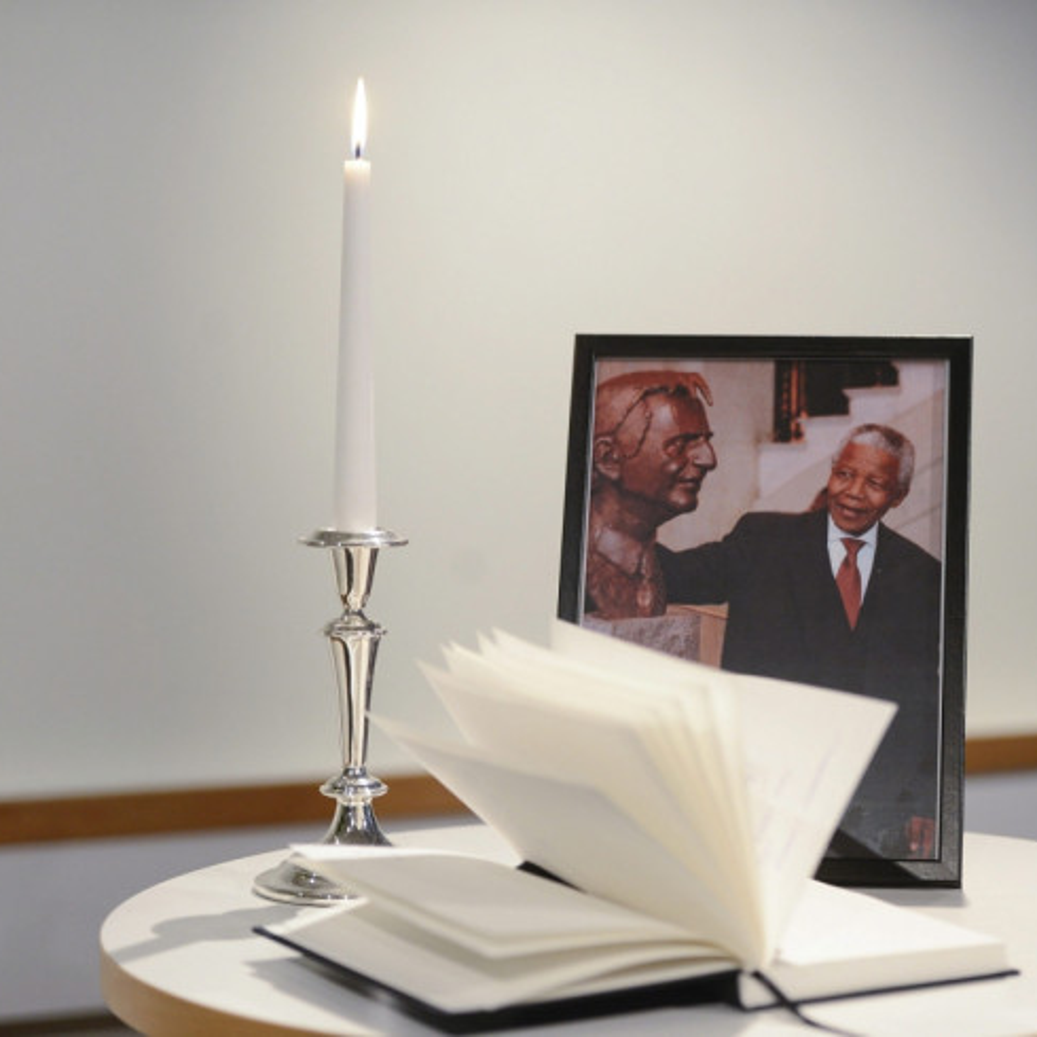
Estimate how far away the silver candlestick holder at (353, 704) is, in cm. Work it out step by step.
Edge pixels: (367, 530), (315, 905)
Actual size ≈ 20.9 cm
Apparent size = √((367 - 315)² + (905 - 530)²) = 379 px
Focal length ≈ 1810 px
Depth = focal length × actual size / apparent size = 1810 × 20.9 / 379 = 99.8 cm
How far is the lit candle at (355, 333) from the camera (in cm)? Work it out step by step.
Edge pixels: (357, 79), (355, 532)
Actual size ≈ 24.3 cm
Apparent size = √((357 - 355)² + (532 - 79)²) = 453 px
Depth = focal length × actual size / apparent size = 1810 × 24.3 / 453 = 97.1 cm
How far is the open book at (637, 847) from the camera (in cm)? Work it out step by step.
Edge pixels: (317, 959), (961, 926)
Actual size ≈ 27.6 cm
Apparent size = √((961 - 317)² + (959 - 926)²) = 645 px
Depth = focal length × actual size / apparent size = 1810 × 27.6 / 645 = 77.5 cm
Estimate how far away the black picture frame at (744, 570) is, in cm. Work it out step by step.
Edge pixels: (830, 337), (830, 882)
Actual size ≈ 31.6 cm
Apparent size = 882 - 337 = 545 px
Depth = focal length × actual size / apparent size = 1810 × 31.6 / 545 = 104.9 cm
